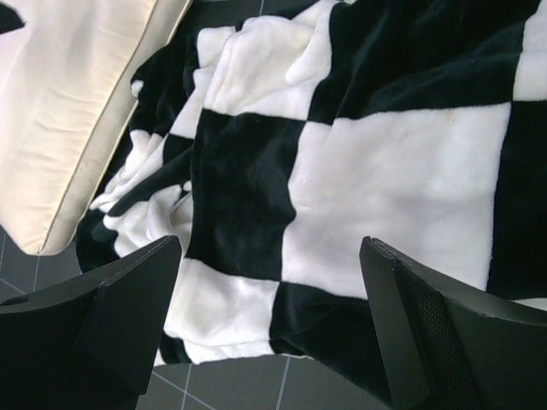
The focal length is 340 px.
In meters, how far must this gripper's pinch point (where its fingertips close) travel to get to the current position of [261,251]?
0.15

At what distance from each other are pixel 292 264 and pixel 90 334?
20.5 centimetres

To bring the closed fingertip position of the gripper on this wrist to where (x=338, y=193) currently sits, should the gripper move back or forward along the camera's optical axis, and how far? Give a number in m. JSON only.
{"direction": "forward", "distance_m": 0.112}

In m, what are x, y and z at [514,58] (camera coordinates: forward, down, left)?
(0.200, -0.088, -0.145)

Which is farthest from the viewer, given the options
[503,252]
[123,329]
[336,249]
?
[336,249]

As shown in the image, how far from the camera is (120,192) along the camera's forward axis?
1.188 feet

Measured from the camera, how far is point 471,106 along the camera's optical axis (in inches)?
8.25

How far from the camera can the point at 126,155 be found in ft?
1.37

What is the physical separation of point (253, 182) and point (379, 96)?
0.13 meters

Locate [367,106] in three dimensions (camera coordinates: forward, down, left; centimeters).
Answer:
(23.2, -6.8, -6.4)

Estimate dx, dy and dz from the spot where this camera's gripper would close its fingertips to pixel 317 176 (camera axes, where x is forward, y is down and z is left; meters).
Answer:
(0.112, -0.040, -0.036)

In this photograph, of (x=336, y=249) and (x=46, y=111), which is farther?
(x=46, y=111)

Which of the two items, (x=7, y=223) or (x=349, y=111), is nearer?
(x=349, y=111)

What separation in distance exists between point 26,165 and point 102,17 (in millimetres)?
193

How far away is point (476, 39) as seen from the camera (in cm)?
21.9

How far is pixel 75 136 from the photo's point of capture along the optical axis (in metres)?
0.36

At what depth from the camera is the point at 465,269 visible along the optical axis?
0.21 m

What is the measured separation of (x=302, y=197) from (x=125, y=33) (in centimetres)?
23.7

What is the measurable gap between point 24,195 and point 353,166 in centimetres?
38.6

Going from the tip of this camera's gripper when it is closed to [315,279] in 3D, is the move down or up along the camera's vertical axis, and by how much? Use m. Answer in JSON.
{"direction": "down", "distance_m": 0.039}

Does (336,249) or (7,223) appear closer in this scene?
(336,249)

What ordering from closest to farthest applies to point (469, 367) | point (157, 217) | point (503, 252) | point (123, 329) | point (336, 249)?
point (469, 367), point (123, 329), point (503, 252), point (336, 249), point (157, 217)

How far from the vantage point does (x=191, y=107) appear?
0.33 m

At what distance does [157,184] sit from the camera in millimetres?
337

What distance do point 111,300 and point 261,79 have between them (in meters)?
0.24

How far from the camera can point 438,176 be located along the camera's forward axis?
225mm

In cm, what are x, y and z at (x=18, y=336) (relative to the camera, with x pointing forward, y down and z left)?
(5.7, 2.3, 4.4)
